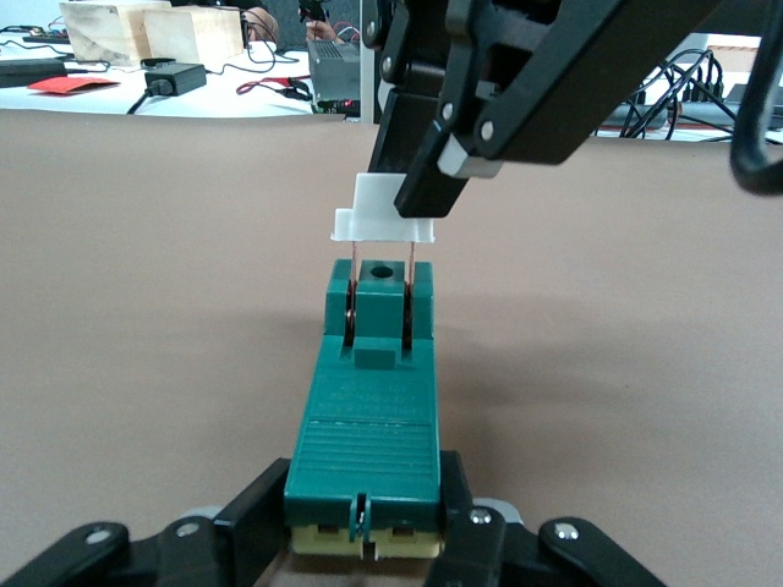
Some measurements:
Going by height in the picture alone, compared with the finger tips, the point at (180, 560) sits lower.
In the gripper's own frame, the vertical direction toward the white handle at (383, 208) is up.
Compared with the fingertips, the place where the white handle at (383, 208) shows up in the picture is higher.
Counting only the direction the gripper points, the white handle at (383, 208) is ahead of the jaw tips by 18 mm.
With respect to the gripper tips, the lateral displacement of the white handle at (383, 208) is 6 mm to the right.
